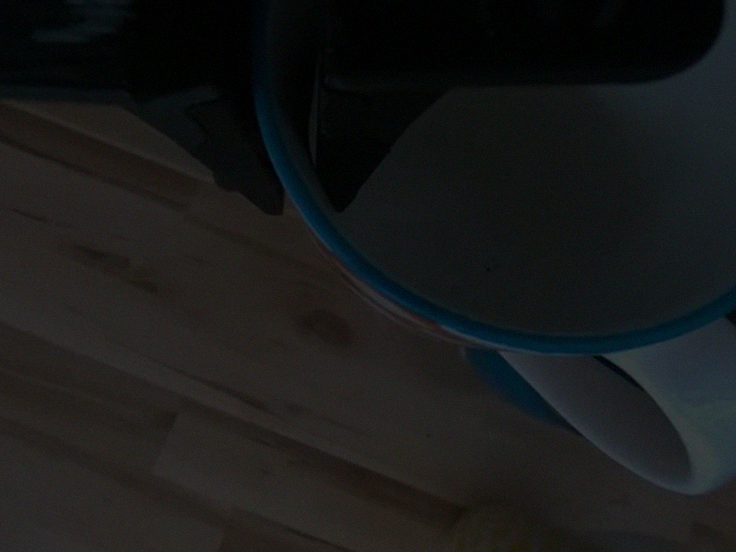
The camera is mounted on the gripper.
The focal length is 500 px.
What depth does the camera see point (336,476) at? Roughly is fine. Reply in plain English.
Around 28 centimetres.
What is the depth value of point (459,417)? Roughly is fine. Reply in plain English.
Its depth is about 30 centimetres.
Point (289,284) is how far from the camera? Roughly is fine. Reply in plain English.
Roughly 29 centimetres from the viewpoint.
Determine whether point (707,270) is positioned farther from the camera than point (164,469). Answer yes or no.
No.
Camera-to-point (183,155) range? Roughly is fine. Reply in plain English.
Looks like 29 centimetres.
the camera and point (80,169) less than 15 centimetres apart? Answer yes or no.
No.
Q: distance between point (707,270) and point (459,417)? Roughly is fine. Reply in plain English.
Around 22 centimetres.
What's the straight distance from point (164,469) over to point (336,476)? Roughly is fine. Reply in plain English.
approx 9 centimetres
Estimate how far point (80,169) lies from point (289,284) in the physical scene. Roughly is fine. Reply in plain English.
I'd say 13 centimetres.
